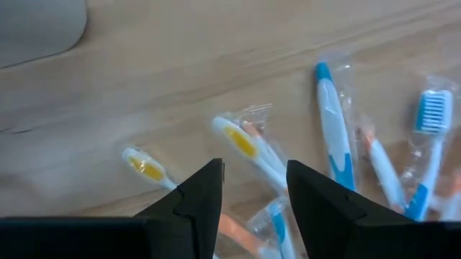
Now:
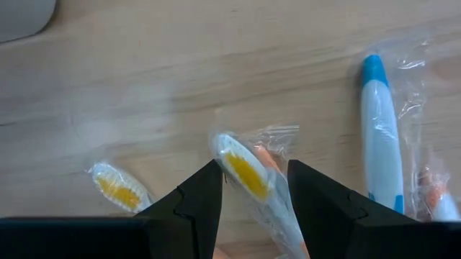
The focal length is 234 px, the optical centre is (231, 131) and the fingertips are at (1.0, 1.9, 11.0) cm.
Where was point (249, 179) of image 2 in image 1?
[243, 145]
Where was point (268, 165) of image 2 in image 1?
[254, 134]
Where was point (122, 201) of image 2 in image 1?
[150, 175]
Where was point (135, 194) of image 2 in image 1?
[158, 170]
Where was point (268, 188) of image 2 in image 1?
[256, 150]
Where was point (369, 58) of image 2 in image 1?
[320, 64]
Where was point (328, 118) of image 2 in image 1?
[294, 96]
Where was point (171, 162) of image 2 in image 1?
[181, 142]
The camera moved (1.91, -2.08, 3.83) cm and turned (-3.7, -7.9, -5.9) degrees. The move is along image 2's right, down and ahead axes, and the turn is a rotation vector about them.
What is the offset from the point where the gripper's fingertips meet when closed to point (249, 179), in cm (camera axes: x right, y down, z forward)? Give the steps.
Same point in image 1: (243, 145)
Lens distortion: small
Corrected for the turn = (243, 145) rotated by (3.7, 7.9, 5.9) degrees = (275, 133)
Parallax in y = 133 - 179 = -46 px
Pixels from centre = 133 - 131 = 2 px
Depth = (focal length × move down - pixels from centre × move ahead) / parallax = (234 × (-2.08) - 2 × 3.83) / (-46) = (-486.72 - 7.66) / (-46) = -494.38 / (-46) = 10.7 cm
Right of the camera = (x - centre x) × depth / focal length = (249 - 231) × 10.7 / 234 = 0.8 cm
Down from the camera = (y - centre y) × depth / focal length = (179 - 131) × 10.7 / 234 = 2.2 cm
From the fingertips = (right, down, depth) - fingertips = (0.8, 2.2, 10.7) - (1.0, 1.9, 11.0) = (-0.2, 0.3, -0.3) cm
Is that point where the fingertips would close? yes
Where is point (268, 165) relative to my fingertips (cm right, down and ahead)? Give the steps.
Same point in image 1: (254, 134)
Lens distortion: small
Corrected for the turn = (254, 134) rotated by (3.7, 7.9, 5.9) degrees = (288, 123)
Parallax in y = 123 - 165 = -42 px
Pixels from centre = 123 - 131 = -8 px
Depth = (focal length × move down - pixels from centre × move ahead) / parallax = (234 × (-2.08) - (-8) × 3.83) / (-42) = (-486.72 - (-30.64)) / (-42) = -456.08 / (-42) = 10.9 cm
Right of the camera = (x - centre x) × depth / focal length = (268 - 231) × 10.9 / 234 = 1.7 cm
Down from the camera = (y - centre y) × depth / focal length = (165 - 131) × 10.9 / 234 = 1.6 cm
From the fingertips = (right, down, depth) - fingertips = (1.7, 1.6, 10.9) - (1.0, 1.9, 11.0) = (0.7, -0.3, -0.1) cm
Is that point where the fingertips would close? yes
